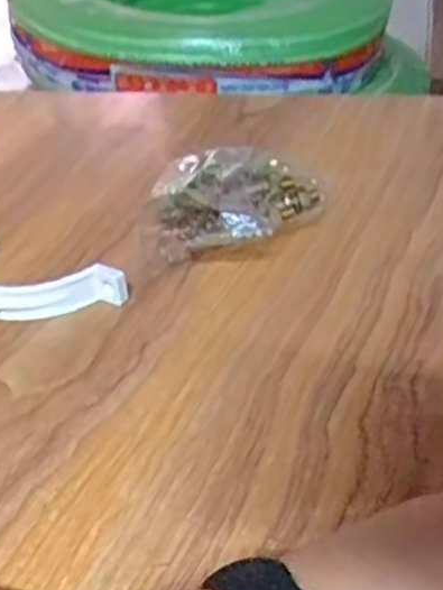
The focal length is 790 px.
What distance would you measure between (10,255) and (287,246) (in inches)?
7.99

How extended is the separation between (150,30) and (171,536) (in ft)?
2.44

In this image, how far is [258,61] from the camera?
972 millimetres

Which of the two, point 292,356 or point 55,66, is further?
point 55,66

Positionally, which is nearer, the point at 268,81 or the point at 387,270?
the point at 387,270

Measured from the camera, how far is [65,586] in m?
0.32

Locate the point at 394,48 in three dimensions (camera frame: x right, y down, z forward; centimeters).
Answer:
(25.5, -36.0, 121.6)

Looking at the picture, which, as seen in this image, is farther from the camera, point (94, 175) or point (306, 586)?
point (94, 175)

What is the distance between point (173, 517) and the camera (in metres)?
0.34

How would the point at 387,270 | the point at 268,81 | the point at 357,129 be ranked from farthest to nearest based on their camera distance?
the point at 268,81
the point at 357,129
the point at 387,270

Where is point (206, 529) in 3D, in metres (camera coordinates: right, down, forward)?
(-0.006, 0.103, 0.338)

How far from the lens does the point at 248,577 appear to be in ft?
0.77

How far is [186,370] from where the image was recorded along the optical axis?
0.44 m

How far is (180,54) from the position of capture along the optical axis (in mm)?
961

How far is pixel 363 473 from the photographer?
1.172ft

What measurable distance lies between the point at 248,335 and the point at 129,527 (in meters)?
0.15

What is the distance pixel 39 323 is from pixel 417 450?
250 mm

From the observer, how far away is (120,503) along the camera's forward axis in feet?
1.17

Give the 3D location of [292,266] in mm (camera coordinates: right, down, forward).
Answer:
(46, -18, 517)

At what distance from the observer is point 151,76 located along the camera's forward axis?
3.234 feet

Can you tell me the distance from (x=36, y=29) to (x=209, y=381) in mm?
714

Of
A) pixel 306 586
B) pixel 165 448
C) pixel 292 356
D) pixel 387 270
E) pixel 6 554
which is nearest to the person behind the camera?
pixel 306 586

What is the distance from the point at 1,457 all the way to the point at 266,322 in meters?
0.17
